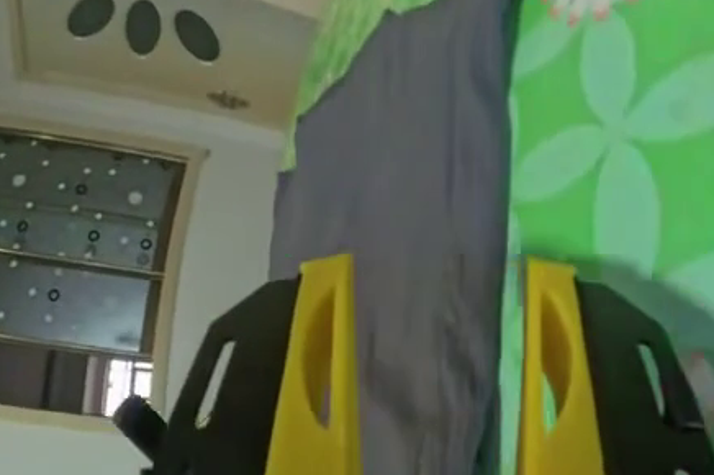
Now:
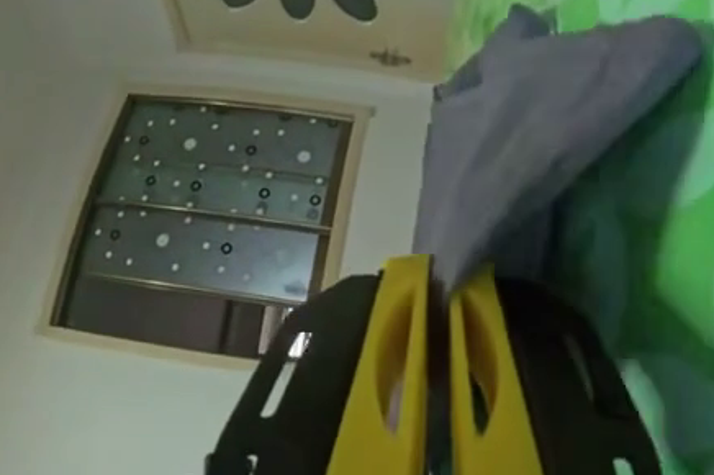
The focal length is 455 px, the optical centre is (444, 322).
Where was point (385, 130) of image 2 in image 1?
[220, 172]
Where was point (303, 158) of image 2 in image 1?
[135, 199]
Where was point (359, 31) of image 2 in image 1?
[199, 71]
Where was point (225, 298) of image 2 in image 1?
[49, 350]
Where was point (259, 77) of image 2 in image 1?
[95, 113]
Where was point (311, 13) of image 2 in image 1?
[155, 49]
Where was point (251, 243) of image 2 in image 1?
[79, 289]
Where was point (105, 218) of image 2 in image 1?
out of view
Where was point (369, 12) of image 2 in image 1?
[211, 52]
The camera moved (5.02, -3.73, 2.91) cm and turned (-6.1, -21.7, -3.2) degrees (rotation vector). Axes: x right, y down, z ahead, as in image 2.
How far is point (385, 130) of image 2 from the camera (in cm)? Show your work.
In image 1: (220, 172)
Lens distortion: too large to triangulate
Estimated depth ~ 242.2 cm
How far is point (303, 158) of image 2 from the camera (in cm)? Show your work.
In image 1: (135, 199)
Lens distortion: too large to triangulate
Estimated depth ~ 234.4 cm
